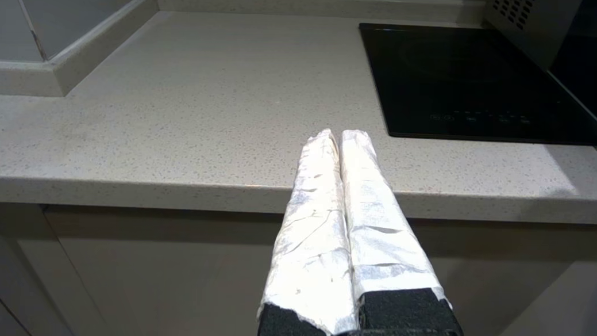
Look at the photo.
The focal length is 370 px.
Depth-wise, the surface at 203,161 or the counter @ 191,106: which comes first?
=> It looks like the surface at 203,161 is nearer.
